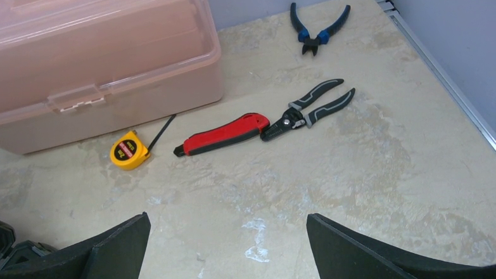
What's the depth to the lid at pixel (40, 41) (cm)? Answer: 32.9 cm
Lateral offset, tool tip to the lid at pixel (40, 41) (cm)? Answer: left: 22.7 cm
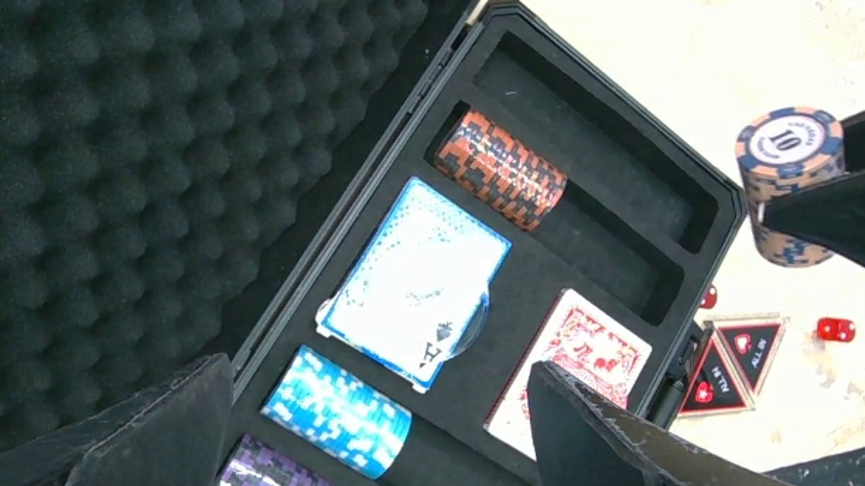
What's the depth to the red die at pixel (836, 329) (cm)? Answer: 45.1 cm
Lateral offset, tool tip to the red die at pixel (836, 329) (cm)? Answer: right: 32.6 cm
